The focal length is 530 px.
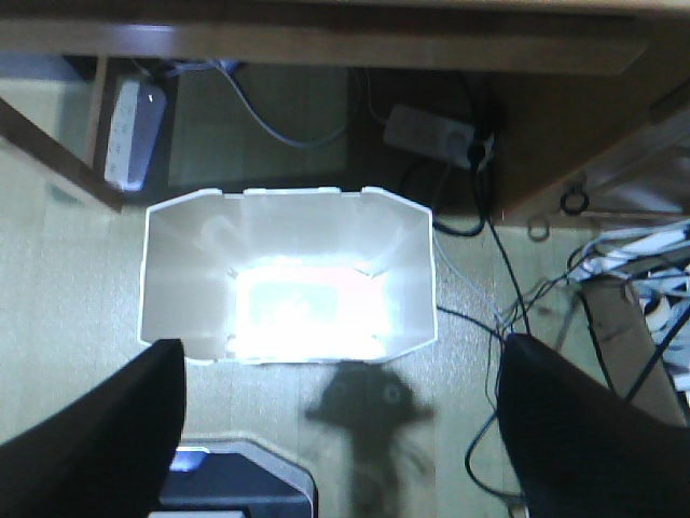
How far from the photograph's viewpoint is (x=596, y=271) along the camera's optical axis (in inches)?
42.24

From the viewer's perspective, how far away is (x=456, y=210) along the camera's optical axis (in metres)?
1.068

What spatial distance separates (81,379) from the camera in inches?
41.65

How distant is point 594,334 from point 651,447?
1092 mm

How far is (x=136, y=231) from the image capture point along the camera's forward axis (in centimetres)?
112.2

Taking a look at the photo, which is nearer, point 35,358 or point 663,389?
point 663,389

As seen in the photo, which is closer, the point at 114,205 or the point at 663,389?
the point at 663,389

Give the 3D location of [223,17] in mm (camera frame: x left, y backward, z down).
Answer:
(91, -394, -164)

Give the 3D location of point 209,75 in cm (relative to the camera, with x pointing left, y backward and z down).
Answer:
(30.9, -120.1, -37.4)

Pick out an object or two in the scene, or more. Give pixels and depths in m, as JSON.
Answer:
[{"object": "adapter", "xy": [431, 130], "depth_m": 1.047}]

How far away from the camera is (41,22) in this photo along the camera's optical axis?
1.280 ft

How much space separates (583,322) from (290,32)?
91.5 cm

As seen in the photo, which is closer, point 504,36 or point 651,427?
point 651,427

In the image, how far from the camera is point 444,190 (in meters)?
1.060

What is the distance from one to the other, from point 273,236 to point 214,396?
0.386m

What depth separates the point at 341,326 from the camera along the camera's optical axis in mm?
1060

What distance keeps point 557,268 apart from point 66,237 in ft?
3.340

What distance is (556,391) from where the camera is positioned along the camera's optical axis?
0.094 m
